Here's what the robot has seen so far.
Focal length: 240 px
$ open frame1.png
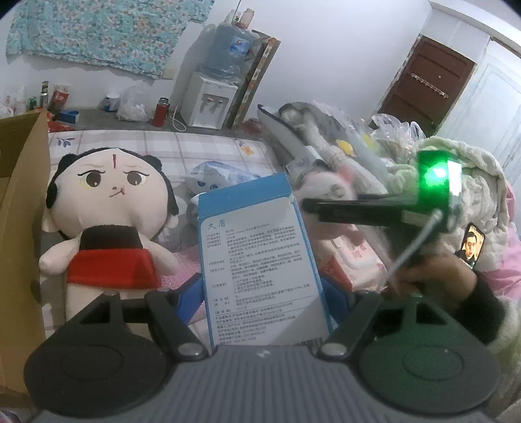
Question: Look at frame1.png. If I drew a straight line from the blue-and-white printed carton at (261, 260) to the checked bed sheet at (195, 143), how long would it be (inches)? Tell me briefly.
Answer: Just about 17.9 in.

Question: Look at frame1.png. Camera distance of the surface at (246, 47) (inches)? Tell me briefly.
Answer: About 51.8 in.

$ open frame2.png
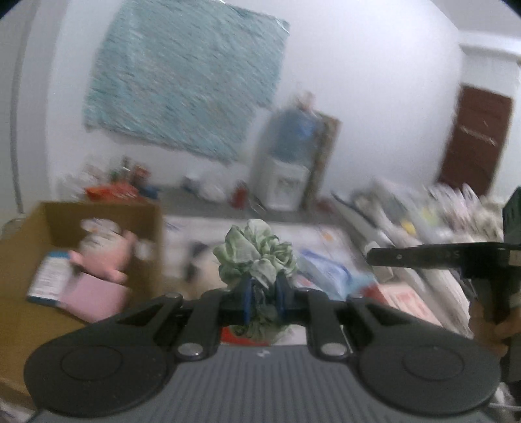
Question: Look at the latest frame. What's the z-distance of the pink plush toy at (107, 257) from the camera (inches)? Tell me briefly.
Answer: It's about 14.1 in away.

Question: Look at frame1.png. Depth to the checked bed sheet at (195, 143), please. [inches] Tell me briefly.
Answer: Somewhere near 20.7 in.

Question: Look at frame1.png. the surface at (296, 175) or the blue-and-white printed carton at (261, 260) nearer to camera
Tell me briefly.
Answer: The blue-and-white printed carton at (261, 260) is nearer.

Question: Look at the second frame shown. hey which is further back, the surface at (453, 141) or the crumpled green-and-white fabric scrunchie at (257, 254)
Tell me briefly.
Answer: The surface at (453, 141) is further away.

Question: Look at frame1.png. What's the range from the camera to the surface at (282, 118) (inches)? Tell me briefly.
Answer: I'd estimate 25.6 in.

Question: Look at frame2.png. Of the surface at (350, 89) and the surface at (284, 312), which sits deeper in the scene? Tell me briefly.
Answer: It would be the surface at (350, 89).

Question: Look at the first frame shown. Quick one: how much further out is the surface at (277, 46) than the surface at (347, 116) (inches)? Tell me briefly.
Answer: by 28.1 in

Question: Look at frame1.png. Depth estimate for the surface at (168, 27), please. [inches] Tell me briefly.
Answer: Maybe 44.3 in.

